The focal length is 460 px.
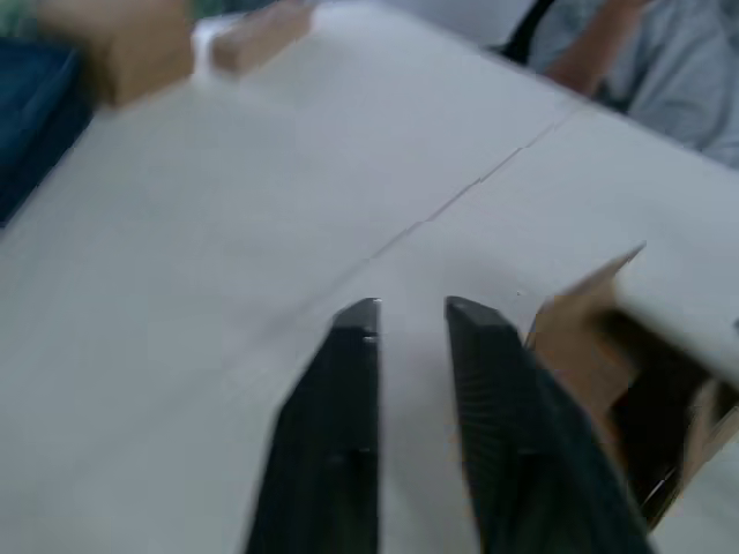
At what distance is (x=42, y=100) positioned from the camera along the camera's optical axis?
326 millimetres

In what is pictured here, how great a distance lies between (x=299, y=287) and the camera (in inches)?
11.90

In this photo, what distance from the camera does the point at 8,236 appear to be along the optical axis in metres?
0.299

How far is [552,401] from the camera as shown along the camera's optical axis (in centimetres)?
6.5

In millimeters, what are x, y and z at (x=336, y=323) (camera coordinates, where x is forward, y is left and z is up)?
(81, 6, -9)

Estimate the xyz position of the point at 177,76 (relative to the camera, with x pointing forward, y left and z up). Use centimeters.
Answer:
(43.1, 18.5, 18.9)

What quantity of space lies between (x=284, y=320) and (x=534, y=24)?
34.20 inches

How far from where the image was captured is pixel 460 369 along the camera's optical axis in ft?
0.260

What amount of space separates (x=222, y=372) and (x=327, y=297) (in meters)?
0.081

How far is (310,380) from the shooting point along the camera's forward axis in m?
0.070

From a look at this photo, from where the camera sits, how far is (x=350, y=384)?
66mm

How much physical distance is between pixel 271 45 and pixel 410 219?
27.4 cm

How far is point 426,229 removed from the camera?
1.175 feet

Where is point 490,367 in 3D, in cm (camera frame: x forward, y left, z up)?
(6.9, -1.8, -1.4)

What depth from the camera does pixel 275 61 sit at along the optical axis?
0.492 m
